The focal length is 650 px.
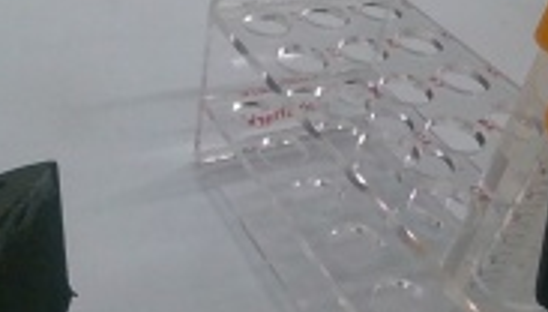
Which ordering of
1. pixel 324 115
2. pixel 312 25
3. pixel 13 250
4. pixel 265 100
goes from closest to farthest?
pixel 13 250 < pixel 324 115 < pixel 312 25 < pixel 265 100

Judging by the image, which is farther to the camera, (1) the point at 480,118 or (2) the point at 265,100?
(2) the point at 265,100

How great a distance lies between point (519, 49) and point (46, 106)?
0.273 m

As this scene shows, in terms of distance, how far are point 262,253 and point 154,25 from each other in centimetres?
17.0

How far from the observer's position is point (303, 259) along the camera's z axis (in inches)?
9.38

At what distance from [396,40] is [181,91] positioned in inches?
4.62

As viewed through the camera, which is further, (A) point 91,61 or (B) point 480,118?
(A) point 91,61

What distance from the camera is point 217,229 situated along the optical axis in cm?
24.2

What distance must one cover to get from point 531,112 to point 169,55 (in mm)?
215

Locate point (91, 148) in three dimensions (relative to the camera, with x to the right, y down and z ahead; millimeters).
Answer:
(-76, -3, 268)

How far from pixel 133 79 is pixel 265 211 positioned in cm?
10.4

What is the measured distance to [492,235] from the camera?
158 millimetres

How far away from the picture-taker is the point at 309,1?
0.795 feet

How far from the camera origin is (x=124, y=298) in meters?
0.211

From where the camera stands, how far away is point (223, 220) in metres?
0.247

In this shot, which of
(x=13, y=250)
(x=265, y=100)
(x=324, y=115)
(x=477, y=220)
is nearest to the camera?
(x=13, y=250)

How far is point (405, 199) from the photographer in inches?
6.55

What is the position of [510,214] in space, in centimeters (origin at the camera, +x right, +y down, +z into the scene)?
(5.8, 1.5, 16.4)

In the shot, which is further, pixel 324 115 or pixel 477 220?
pixel 324 115

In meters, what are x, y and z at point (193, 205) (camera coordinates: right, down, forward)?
(-0.032, 0.019, 0.251)

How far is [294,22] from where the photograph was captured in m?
0.229

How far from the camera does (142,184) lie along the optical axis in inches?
10.05

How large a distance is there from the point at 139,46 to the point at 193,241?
0.138 metres
